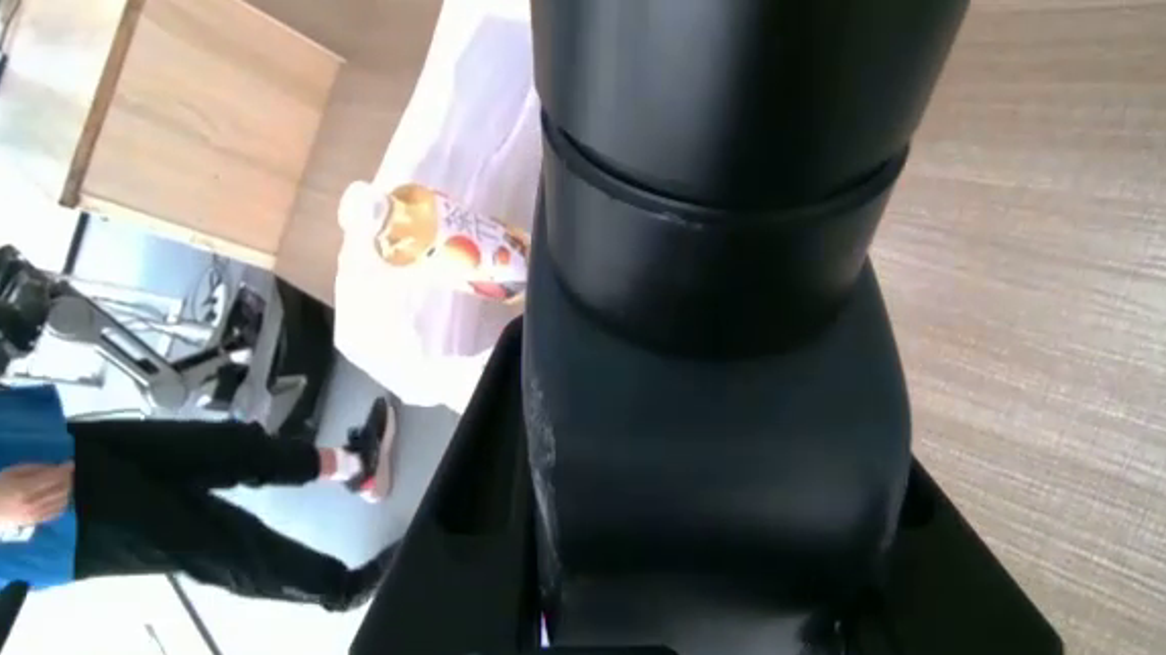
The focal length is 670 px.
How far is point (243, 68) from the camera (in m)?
0.917
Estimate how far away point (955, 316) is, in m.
0.395
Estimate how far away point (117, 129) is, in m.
0.845
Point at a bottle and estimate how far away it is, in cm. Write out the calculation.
Pixel: (436, 236)
Endpoints: (424, 269), (449, 201)
Span in pixels = √((449 - 424)² + (269 - 201)²) = 72 px
Physical span ≈ 5.9 cm
Depth = focal length × physical span / span in pixels = 670 × 5.9 / 72 = 54.9 cm
